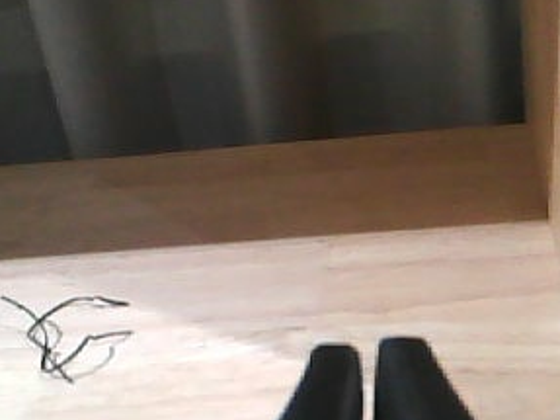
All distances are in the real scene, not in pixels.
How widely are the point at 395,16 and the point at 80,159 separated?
0.818ft

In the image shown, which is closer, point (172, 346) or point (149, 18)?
point (172, 346)

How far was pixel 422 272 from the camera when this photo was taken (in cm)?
46.9

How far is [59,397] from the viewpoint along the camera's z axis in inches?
16.87

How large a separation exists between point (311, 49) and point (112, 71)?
0.144m

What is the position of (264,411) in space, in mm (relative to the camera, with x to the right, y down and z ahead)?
(-6, 81, 397)

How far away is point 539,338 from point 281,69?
34.1cm

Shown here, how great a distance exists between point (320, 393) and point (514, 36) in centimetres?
58.4

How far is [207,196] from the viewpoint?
58.5 cm

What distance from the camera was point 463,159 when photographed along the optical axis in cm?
57.9

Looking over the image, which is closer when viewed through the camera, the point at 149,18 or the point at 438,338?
the point at 438,338

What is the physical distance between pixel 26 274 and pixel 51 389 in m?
0.115

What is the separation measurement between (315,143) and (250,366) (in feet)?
0.794

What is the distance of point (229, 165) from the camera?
0.625 metres

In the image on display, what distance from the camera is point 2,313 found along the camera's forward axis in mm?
501

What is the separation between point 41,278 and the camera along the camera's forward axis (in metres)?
0.527

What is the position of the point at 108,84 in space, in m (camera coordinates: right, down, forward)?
(-0.123, -0.090, 0.706)

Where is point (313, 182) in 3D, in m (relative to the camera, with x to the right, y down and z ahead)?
(0.020, -0.016, 0.580)

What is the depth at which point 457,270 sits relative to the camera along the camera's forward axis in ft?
1.526

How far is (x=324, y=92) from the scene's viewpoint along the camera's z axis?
2.274ft

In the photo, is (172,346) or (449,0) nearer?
(172,346)
